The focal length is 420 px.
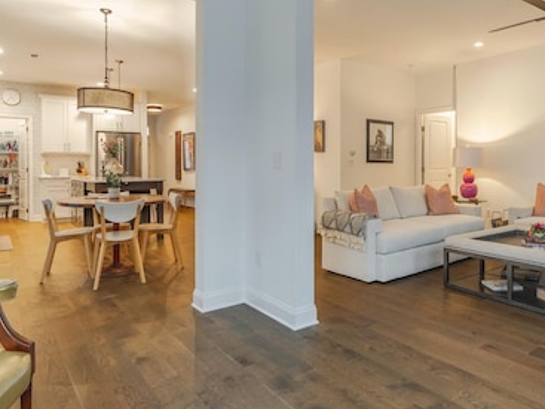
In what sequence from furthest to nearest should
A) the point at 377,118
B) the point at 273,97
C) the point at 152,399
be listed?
1. the point at 377,118
2. the point at 273,97
3. the point at 152,399

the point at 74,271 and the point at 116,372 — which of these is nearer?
the point at 116,372

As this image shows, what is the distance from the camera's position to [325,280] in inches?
166

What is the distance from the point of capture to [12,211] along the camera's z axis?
9.15m

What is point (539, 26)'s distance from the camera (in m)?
4.51

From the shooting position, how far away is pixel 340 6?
4146mm

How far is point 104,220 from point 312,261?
86.8 inches

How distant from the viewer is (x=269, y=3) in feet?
9.99

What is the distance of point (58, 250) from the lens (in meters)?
5.86

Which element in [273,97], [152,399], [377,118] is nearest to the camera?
[152,399]

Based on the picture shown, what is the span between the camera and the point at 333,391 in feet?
7.13

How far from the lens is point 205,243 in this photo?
3342 mm

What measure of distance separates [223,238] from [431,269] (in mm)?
2395

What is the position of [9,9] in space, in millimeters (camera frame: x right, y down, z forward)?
(-2666, -2015, 4507)

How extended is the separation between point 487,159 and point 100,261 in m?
5.47

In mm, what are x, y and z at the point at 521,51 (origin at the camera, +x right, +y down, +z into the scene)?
(3592, -2197, 5540)

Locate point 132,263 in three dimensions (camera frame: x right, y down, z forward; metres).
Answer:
(-1.55, 0.65, 5.06)

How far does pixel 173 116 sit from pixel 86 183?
17.7 ft

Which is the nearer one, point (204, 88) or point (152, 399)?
point (152, 399)

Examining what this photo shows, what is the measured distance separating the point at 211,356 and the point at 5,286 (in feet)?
4.20

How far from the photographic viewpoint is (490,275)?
4.06 meters

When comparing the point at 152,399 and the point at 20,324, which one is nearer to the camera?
the point at 152,399

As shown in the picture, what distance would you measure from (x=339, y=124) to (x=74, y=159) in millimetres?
5753
